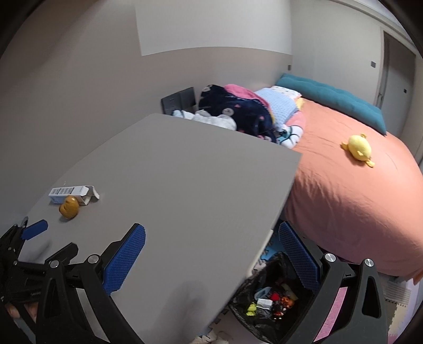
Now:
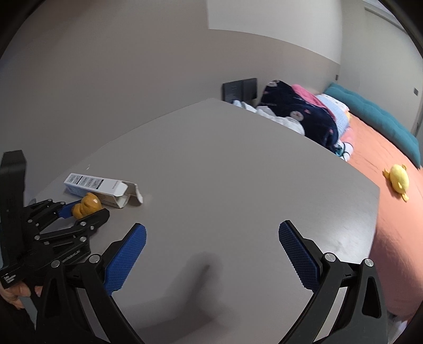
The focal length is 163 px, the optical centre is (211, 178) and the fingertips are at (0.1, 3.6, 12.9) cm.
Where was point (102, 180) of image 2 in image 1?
[73, 188]
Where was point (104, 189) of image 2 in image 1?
[74, 193]
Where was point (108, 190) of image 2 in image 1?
[77, 193]
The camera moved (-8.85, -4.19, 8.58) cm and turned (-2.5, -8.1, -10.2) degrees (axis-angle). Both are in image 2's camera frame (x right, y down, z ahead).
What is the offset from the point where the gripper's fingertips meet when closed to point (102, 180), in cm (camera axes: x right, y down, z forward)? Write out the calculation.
In image 1: (73, 188)
Lens distortion: too large to triangulate
Depth ≈ 19.6 cm
Right of the camera ≈ -15.8 cm
Down from the camera ≈ 0.4 cm
Offset = (right, down, depth) − fingertips = (-15.8, 0.4, 19.6) − (0.1, 3.6, 12.9) = (-15.9, -3.2, 6.7) cm
Between the fingers? no
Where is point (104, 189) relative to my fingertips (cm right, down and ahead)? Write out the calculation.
In image 1: (74, 193)
Lens distortion: too large to triangulate
Depth ≈ 18.4 cm
Right of the camera ≈ -14.5 cm
Down from the camera ≈ 1.5 cm
Offset = (right, down, depth) − fingertips = (-14.5, 1.5, 18.4) − (0.1, 3.6, 12.9) = (-14.6, -2.1, 5.5) cm
Between the fingers? no
